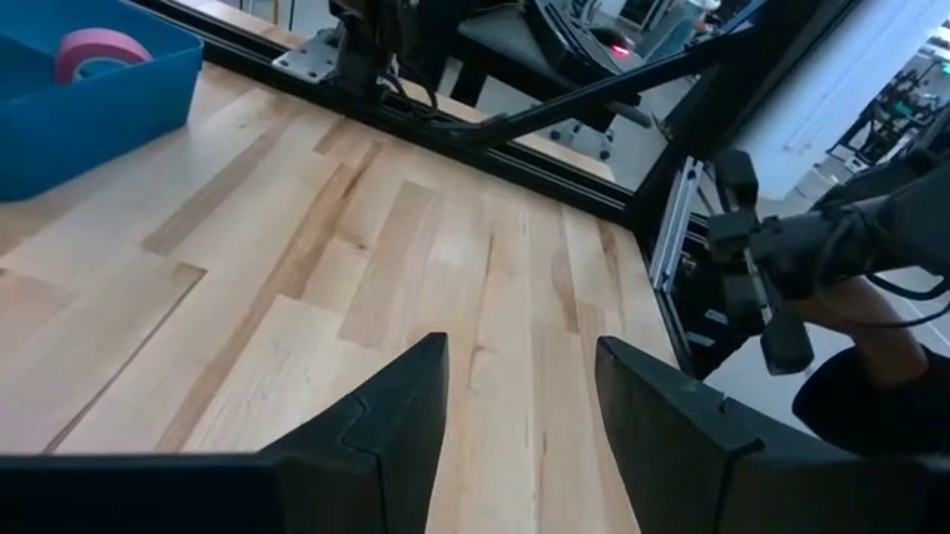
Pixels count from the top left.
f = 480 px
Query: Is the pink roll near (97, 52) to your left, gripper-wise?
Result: Yes.
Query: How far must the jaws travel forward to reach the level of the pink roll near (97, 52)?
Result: Approximately 26.2cm.
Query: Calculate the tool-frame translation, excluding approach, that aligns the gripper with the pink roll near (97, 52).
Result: Left 27.4cm, then up 8.6cm.
